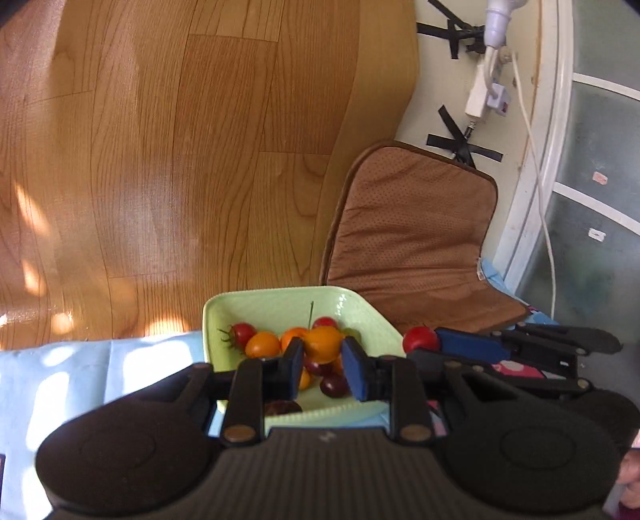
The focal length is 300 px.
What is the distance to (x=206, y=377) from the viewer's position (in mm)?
85

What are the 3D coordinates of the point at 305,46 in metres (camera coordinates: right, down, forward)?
(-0.023, -0.232, 0.237)

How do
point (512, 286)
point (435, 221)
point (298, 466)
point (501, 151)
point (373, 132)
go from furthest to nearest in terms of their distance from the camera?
point (512, 286) → point (501, 151) → point (435, 221) → point (373, 132) → point (298, 466)

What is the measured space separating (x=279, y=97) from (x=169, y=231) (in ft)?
0.60

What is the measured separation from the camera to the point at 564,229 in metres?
0.50

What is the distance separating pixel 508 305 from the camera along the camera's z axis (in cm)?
46.2

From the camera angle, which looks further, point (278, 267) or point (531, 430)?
point (278, 267)

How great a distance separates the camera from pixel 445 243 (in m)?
0.49

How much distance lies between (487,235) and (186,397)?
671mm

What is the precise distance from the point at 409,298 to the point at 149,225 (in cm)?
36.6

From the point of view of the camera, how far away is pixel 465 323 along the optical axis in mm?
390

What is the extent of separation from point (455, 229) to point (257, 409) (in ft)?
1.62

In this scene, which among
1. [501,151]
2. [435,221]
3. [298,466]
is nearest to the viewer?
[298,466]

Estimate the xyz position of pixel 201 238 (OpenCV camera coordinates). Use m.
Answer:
(-0.144, -0.042, 0.318)

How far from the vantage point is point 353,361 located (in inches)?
4.92

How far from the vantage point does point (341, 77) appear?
0.882 ft

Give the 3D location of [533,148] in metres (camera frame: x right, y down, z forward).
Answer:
(0.299, -0.184, 0.328)

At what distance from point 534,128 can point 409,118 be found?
393 millimetres

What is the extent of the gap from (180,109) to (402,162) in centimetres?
27.8

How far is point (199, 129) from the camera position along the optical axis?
0.24 m

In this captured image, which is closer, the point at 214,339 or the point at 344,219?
the point at 214,339

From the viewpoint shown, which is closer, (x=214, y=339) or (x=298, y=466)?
(x=298, y=466)

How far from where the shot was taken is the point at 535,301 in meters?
0.58
